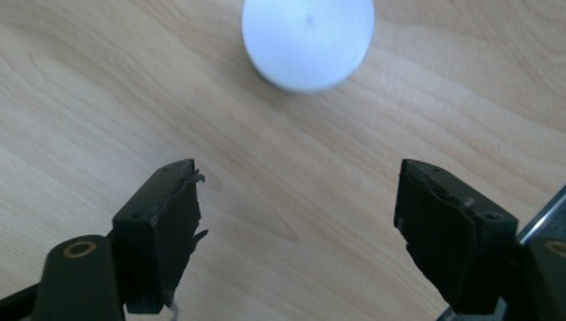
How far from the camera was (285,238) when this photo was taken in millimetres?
169

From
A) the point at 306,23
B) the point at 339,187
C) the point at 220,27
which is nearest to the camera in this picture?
the point at 306,23

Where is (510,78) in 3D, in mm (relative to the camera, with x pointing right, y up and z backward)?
(110, 40, -159)

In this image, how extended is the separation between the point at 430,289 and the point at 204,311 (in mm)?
127

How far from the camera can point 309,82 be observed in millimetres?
101

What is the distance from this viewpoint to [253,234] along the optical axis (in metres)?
0.17

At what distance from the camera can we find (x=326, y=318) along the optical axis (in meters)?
0.18

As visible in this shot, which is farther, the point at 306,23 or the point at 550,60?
the point at 550,60

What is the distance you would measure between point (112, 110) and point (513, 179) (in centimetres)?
20.4

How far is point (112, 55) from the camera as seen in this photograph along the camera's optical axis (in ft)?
0.47

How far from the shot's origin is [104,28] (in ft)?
0.46

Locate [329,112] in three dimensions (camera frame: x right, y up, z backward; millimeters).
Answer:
(22, 23, -156)

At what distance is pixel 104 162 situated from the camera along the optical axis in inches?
6.01

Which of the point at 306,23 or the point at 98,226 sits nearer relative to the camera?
the point at 306,23

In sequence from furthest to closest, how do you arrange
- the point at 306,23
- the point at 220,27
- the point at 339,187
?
the point at 339,187 → the point at 220,27 → the point at 306,23

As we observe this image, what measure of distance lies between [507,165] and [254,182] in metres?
0.13

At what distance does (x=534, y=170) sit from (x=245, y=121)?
0.497ft

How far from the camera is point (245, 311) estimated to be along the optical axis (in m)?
0.18

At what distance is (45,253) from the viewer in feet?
0.53

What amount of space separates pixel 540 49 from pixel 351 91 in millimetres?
92

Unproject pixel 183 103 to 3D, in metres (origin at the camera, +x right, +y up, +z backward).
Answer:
(-0.047, 0.027, -0.149)

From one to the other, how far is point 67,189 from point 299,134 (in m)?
0.12
